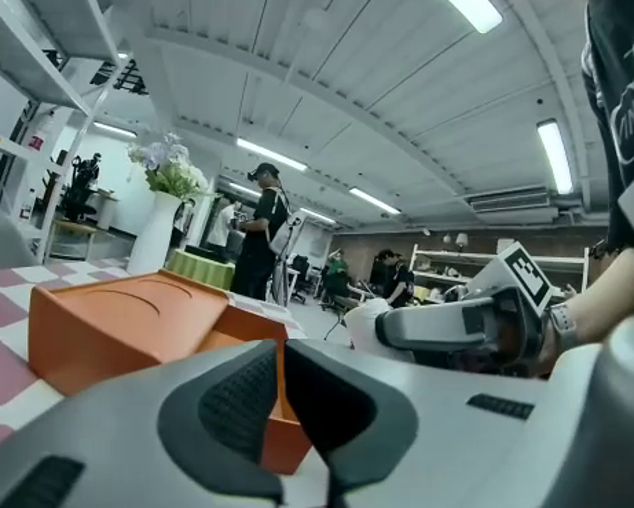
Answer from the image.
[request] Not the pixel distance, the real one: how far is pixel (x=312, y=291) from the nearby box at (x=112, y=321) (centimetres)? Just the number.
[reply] 479
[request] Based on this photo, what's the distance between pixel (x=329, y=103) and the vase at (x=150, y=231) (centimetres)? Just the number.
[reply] 233
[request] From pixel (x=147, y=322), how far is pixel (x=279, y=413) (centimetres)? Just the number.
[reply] 18
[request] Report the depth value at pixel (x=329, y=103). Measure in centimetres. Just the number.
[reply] 200
